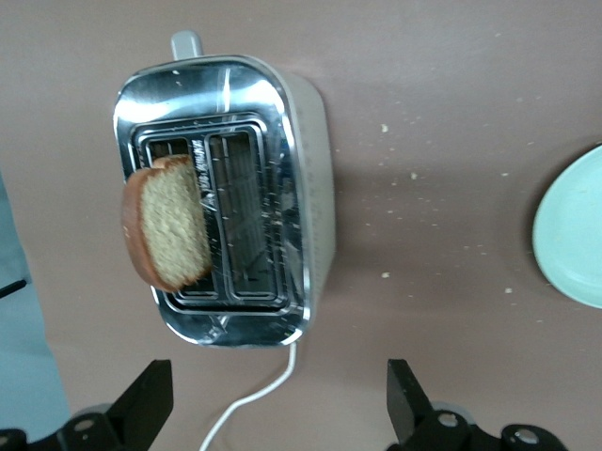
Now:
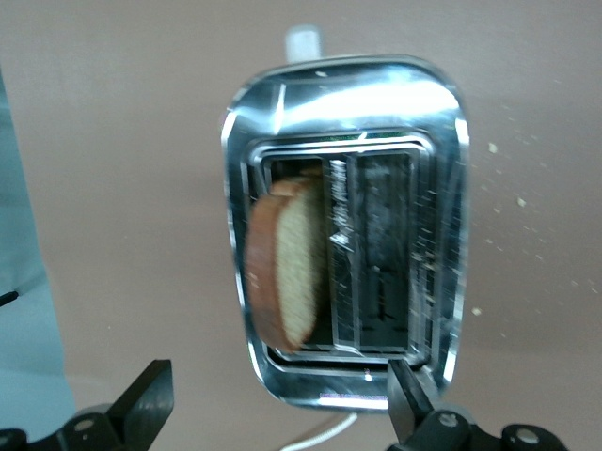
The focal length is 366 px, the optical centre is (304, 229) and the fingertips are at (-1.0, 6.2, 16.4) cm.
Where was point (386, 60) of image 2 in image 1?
[221, 59]
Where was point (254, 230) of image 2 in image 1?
[125, 194]
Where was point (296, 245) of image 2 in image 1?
[171, 207]
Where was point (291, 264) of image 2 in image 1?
[164, 221]
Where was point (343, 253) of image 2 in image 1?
[210, 213]
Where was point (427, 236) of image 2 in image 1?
[271, 197]
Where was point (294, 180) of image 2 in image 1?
[169, 157]
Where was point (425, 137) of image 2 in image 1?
[258, 118]
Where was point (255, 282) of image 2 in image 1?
[126, 233]
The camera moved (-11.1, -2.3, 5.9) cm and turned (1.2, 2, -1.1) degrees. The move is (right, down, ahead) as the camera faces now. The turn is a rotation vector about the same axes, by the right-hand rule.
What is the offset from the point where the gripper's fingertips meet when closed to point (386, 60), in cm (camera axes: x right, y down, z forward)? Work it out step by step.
Match in image 1: (221, 59)
Lens distortion: small
Corrected for the turn = (221, 59) rotated by (-1.2, -2, 1.1) degrees = (212, 65)
Shift in x = 212 - 386 = -174 px
Pixels from centre = 212 - 304 = -92 px
Depth = (focal length × move right - pixels from centre × move ahead) / shift = (366 × (-11.1) - (-92) × 5.9) / (-174) = (-4062.6 - (-542.8)) / (-174) = -3519.8 / (-174) = 20.2 cm
Right of the camera = (x - centre x) × depth / focal length = (386 - 304) × 20.2 / 366 = 4.5 cm
Down from the camera = (y - centre y) × depth / focal length = (60 - 229) × 20.2 / 366 = -9.3 cm
From the fingertips = (right, down, depth) - fingertips = (4.5, -9.3, 20.2) - (-1.0, 6.2, 16.4) = (5.5, -15.5, 3.8) cm
If I closed now, would that point be between the fingertips? no
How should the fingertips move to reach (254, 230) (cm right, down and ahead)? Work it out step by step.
Match in image 1: (125, 194)
Lens distortion: small
Corrected for the turn = (125, 194) rotated by (-1.2, -2, 1.1) degrees = (110, 198)
Shift in x = 110 - 254 = -144 px
Pixels from centre = 110 - 304 = -194 px
Depth = (focal length × move right - pixels from centre × move ahead) / shift = (366 × (-11.1) - (-194) × 5.9) / (-144) = (-4062.6 - (-1144.6)) / (-144) = -2918 / (-144) = 20.3 cm
Right of the camera = (x - centre x) × depth / focal length = (254 - 304) × 20.3 / 366 = -2.8 cm
Down from the camera = (y - centre y) × depth / focal length = (230 - 229) × 20.3 / 366 = 0.1 cm
From the fingertips = (right, down, depth) - fingertips = (-2.8, 0.1, 20.3) - (-1.0, 6.2, 16.4) = (-1.8, -6.1, 3.9) cm
If I closed now, would that point be between the fingertips? no
